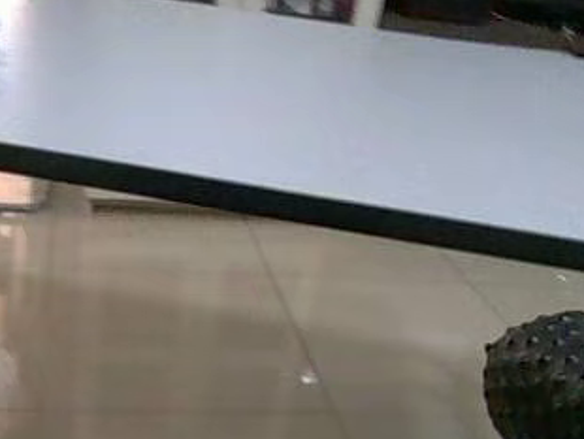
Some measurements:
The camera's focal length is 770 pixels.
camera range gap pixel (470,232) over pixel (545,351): 378 mm.
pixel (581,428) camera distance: 84 mm.
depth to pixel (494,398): 104 mm.
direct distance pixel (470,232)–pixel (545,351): 385 mm.
